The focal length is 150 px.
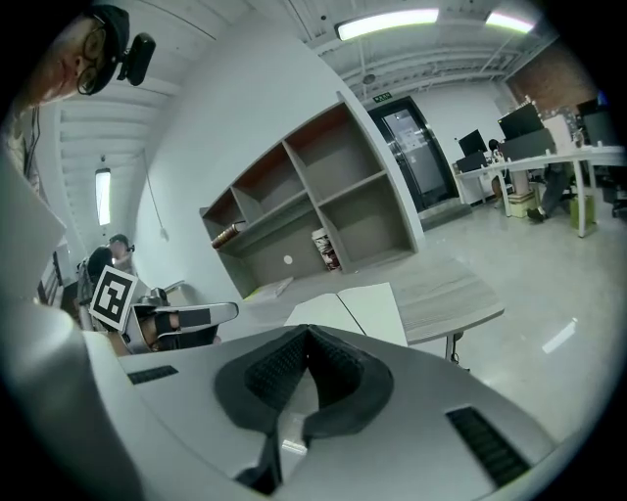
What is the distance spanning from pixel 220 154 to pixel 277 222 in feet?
1.899

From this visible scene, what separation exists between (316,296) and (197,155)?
46.82 inches

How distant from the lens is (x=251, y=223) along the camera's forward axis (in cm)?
62.0

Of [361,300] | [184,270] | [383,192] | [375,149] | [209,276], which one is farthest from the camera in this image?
[184,270]

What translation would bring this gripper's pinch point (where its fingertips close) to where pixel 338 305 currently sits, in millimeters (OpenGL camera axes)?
(73, -74, -238)

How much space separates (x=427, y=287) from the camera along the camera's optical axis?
261 millimetres

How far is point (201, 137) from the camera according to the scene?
71.0 cm

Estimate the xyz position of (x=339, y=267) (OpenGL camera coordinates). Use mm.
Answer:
(115, -57, -593)

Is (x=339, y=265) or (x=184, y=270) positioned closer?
(x=339, y=265)

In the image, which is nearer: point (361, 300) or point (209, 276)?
point (361, 300)

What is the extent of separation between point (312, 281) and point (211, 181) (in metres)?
0.871

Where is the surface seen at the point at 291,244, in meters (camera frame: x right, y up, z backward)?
(-0.098, 0.047, -0.726)

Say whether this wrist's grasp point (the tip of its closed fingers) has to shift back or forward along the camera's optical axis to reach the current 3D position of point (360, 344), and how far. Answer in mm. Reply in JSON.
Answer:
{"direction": "back", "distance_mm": 29}

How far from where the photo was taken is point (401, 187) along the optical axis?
1.616 feet

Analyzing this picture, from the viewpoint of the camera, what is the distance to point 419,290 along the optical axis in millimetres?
266

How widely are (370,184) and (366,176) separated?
0.044 metres

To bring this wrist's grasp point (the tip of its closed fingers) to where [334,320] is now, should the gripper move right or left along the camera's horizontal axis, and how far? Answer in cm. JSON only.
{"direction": "right", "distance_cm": 5.7}

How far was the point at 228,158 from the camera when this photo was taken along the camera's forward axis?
27.10 inches

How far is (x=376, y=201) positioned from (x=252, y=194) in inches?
22.51

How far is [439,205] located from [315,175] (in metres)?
2.935

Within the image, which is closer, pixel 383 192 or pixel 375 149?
pixel 375 149

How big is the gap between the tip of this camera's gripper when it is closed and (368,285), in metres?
0.329

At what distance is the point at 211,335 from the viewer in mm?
163

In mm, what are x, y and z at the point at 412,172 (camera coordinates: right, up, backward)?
(2077, 1655, -2452)

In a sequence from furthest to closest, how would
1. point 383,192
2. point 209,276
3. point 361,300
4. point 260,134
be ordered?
point 209,276
point 260,134
point 383,192
point 361,300

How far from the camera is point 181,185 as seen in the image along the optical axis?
895 millimetres

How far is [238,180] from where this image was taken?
22.31 inches
